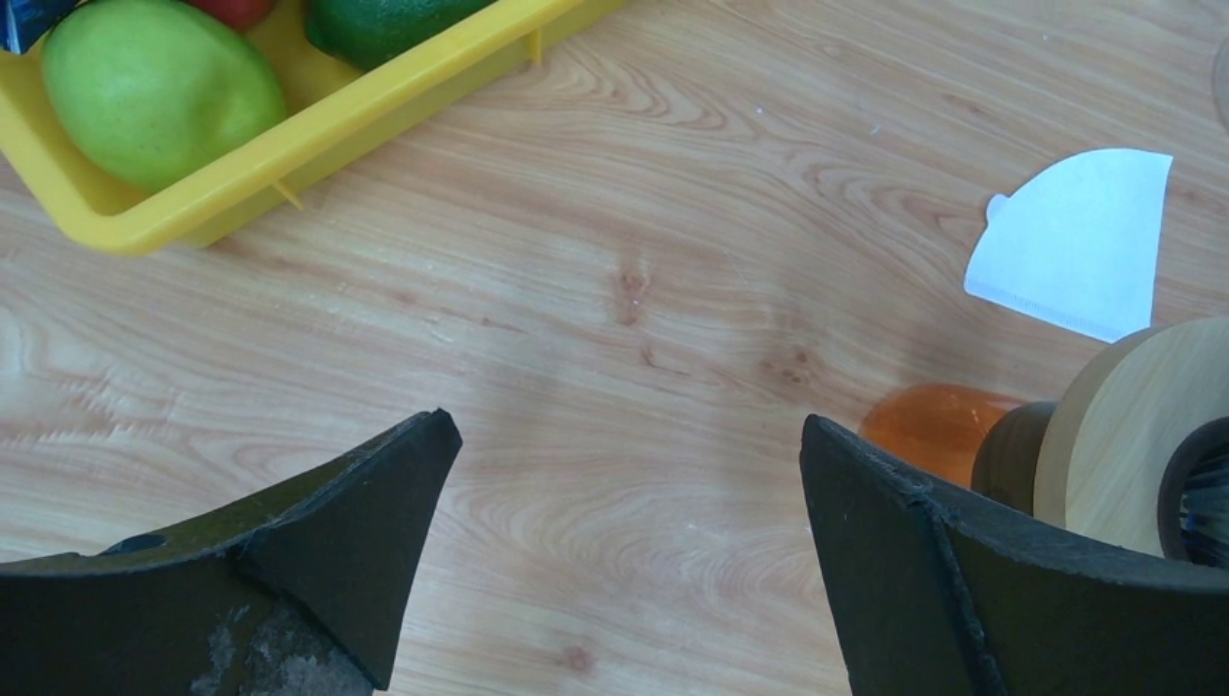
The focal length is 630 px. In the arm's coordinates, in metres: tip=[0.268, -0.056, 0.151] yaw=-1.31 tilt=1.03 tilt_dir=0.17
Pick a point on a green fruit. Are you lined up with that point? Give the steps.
Green fruit: pixel (164, 93)
Spot straight below the gripper: (571, 431)
Offset right in the image ≈ -0.145 m
Offset up in the image ≈ 0.109 m
Image right, in the arm's axes = (cos(yaw), sin(yaw)) = (cos(-1.31), sin(-1.31)) = (0.258, -0.966)
Image up, in the arm's axes = (-sin(yaw), cos(yaw)) = (0.966, 0.258)
Move = offset right × image right + offset up × image up = -0.145 × (0.258, -0.966) + 0.109 × (0.966, 0.258) = (0.068, 0.168) m
New position = tip + move = (0.268, -0.056) + (0.068, 0.168) = (0.336, 0.112) m
Distance to move = √(0.068² + 0.168²) = 0.181 m
Lined up (within 0.02 m)? 0.181 ≥ 0.02, so no
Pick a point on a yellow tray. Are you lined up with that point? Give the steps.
Yellow tray: pixel (351, 108)
Spot straight below the gripper: (571, 431)
Offset right in the image ≈ -0.088 m
Offset up in the image ≈ 0.113 m
Image right, in the arm's axes = (cos(yaw), sin(yaw)) = (cos(-1.31), sin(-1.31)) = (0.258, -0.966)
Image up, in the arm's axes = (-sin(yaw), cos(yaw)) = (0.966, 0.258)
Move = offset right × image right + offset up × image up = -0.088 × (0.258, -0.966) + 0.113 × (0.966, 0.258) = (0.086, 0.114) m
New position = tip + move = (0.268, -0.056) + (0.086, 0.114) = (0.354, 0.058) m
Distance to move = √(0.086² + 0.114²) = 0.143 m
Lined up (within 0.02 m)? 0.143 ≥ 0.02, so no
